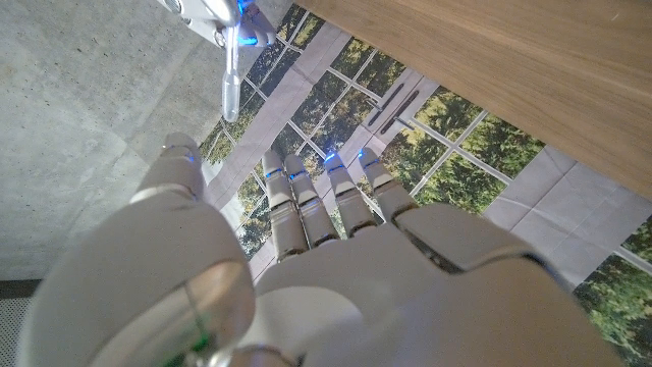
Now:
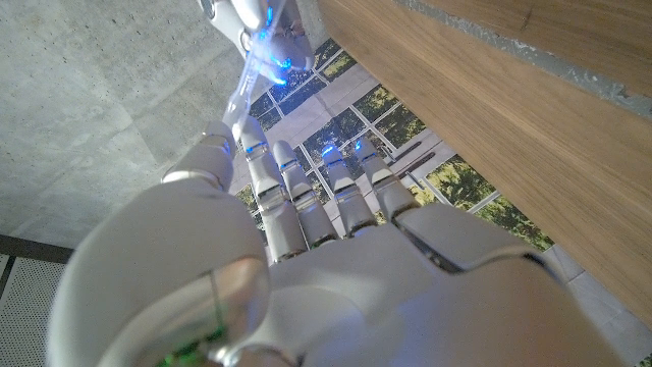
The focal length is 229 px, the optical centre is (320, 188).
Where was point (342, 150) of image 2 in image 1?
[330, 114]
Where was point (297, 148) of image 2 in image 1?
[287, 125]
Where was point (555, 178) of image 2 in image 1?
[532, 79]
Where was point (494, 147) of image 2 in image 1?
[472, 66]
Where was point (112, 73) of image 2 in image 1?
[94, 103]
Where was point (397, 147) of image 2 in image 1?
[382, 95]
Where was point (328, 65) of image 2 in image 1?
[298, 33]
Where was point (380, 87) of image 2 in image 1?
[353, 39]
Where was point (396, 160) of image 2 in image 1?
[383, 109]
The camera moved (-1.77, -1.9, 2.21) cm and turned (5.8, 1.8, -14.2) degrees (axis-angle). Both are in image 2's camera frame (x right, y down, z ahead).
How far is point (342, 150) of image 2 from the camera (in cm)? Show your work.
In image 1: (330, 114)
Lens distortion: small
Corrected for the turn = (330, 114) rotated by (-5.8, -1.8, 14.2) degrees = (337, 142)
Parallax in y = 142 - 150 = -8 px, too small to triangulate
Depth ~ 64.9 cm
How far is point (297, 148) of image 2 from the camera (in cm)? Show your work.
In image 1: (287, 125)
Lens distortion: small
Corrected for the turn = (287, 125) rotated by (-5.8, -1.8, 14.2) degrees = (294, 142)
Parallax in y = 142 - 148 = -6 px, too small to triangulate
Depth ~ 72.1 cm
